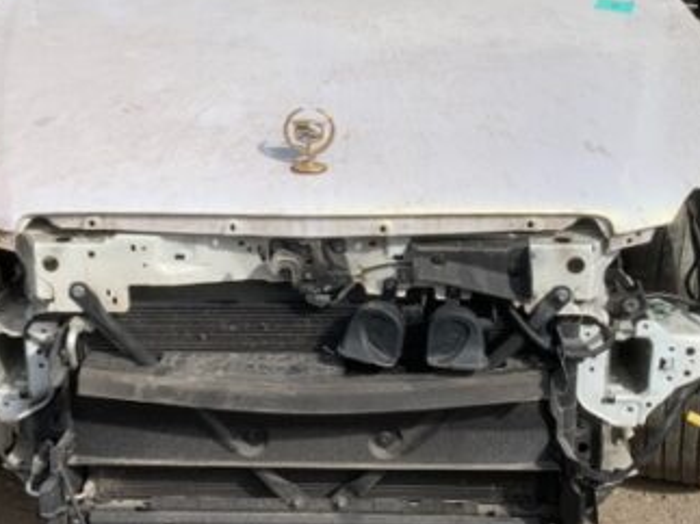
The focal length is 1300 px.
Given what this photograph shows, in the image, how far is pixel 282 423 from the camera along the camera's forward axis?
2.76 metres

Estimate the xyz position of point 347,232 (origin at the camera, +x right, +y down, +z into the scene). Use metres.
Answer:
(0.00, -0.06, 2.62)

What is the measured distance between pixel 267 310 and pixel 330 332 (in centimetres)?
14

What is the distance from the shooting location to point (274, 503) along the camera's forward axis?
2854mm

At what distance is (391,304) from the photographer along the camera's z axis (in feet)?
8.82

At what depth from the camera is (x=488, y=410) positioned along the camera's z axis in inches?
108

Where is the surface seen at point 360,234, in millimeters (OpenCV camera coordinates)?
(21, -55, 2625)

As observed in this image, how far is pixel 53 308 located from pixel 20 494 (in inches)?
42.1

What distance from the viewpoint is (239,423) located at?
9.12ft

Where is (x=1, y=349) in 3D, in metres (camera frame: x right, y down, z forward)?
(-0.77, 0.19, 2.85)

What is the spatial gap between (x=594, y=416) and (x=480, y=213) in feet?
1.75

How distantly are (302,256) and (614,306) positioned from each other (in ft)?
2.24

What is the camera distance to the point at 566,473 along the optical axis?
278 cm

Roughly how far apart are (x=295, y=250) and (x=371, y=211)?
19 cm

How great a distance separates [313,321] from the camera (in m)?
2.75

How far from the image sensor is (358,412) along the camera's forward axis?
2613 millimetres

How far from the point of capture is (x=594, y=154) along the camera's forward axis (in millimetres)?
2754

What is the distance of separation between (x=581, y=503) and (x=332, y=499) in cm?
53
